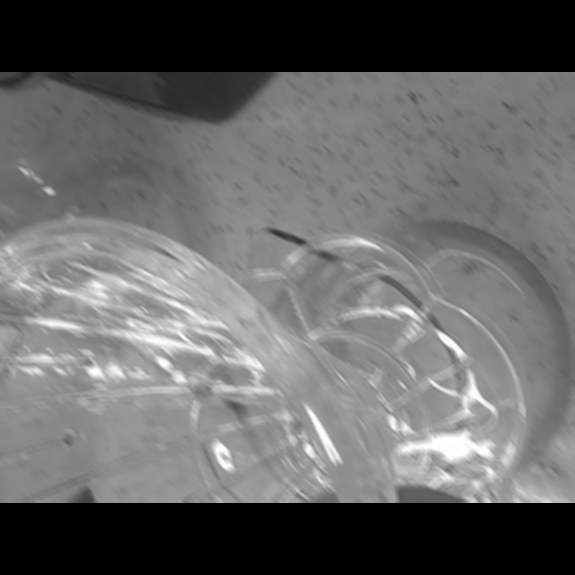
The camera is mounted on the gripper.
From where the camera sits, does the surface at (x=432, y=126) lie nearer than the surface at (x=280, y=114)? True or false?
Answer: True
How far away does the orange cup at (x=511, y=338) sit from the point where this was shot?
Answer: 22.9 cm
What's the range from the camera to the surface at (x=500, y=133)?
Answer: 22.9 cm
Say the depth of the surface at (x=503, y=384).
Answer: 23.0 cm
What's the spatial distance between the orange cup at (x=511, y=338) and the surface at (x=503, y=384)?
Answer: 1.8 cm
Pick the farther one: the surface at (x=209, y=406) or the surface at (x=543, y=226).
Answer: The surface at (x=543, y=226)
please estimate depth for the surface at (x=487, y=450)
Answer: 23.2 cm
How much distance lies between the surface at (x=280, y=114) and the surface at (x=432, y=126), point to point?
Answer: 7.4 cm
